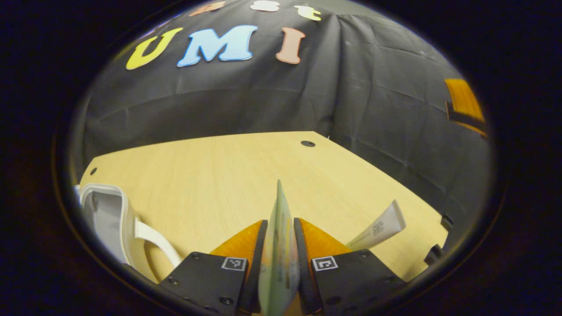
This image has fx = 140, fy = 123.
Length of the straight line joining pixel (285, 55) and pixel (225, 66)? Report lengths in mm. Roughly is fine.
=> 371 mm.
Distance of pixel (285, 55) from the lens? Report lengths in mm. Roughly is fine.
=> 618 mm.
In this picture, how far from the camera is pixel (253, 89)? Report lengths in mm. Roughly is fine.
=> 673 mm.
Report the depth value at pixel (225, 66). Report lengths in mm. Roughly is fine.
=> 531 mm.
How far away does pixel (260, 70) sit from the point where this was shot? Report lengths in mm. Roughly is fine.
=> 624 mm.
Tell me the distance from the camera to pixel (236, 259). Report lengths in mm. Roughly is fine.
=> 60 mm.
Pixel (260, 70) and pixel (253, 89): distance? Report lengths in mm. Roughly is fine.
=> 132 mm.
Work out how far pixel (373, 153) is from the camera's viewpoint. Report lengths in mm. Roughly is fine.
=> 671 mm.
